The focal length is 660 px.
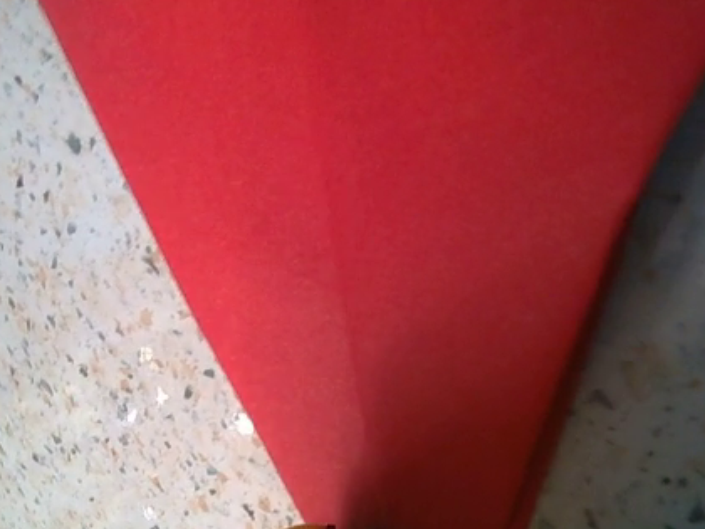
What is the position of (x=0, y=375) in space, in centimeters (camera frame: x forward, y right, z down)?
(15.8, -8.6, 2.7)

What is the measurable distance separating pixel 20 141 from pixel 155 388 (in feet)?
0.167

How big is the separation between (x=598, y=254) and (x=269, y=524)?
7.3 centimetres

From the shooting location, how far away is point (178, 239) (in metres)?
0.095

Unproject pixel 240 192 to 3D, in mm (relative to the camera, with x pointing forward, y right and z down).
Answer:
(83, -14, -9)

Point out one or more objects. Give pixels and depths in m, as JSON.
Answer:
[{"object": "paper", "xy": [432, 157], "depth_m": 0.065}]

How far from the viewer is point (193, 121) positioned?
85 mm

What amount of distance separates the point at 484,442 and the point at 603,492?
13 millimetres

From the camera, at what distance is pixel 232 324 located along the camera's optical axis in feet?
0.306

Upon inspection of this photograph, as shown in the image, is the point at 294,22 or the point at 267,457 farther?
the point at 267,457

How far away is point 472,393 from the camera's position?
0.229 feet

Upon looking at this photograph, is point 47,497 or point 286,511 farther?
point 47,497

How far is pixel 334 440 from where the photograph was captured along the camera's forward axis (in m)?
0.086

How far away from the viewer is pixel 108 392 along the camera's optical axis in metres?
0.126

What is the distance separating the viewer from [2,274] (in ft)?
0.462

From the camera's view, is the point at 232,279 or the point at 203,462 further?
the point at 203,462

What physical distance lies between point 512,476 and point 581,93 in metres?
0.040

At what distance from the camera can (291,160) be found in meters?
0.077
